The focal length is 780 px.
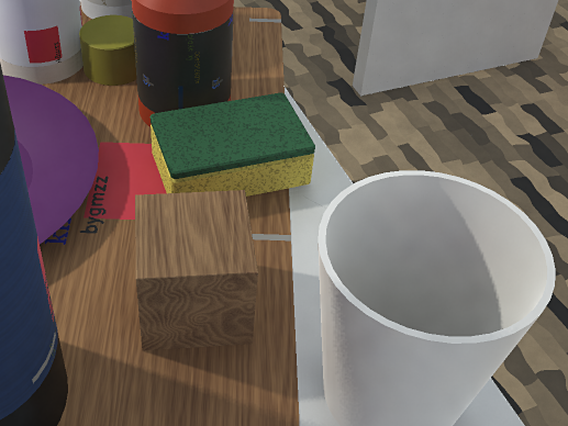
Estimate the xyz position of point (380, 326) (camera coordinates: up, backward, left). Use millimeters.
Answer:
(-41, -286, -35)

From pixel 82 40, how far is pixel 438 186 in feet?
0.974

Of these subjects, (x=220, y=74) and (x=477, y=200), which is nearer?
(x=477, y=200)

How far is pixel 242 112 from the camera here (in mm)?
483

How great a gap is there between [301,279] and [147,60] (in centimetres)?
16.8

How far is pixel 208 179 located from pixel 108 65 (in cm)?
14.0

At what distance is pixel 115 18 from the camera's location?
553 mm

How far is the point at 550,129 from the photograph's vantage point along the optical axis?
2.040 metres

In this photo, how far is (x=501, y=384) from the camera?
147.4 centimetres

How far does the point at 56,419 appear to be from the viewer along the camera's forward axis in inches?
13.93

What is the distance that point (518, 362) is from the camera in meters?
1.512

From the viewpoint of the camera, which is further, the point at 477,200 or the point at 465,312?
the point at 465,312

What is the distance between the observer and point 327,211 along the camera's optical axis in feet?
1.060

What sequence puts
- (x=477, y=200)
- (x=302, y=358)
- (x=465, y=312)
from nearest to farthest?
1. (x=477, y=200)
2. (x=465, y=312)
3. (x=302, y=358)

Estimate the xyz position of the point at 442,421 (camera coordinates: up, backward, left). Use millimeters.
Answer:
(-89, -340, -67)

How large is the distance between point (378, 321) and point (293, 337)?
0.125 m

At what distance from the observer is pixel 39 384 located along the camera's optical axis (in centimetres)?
32.4
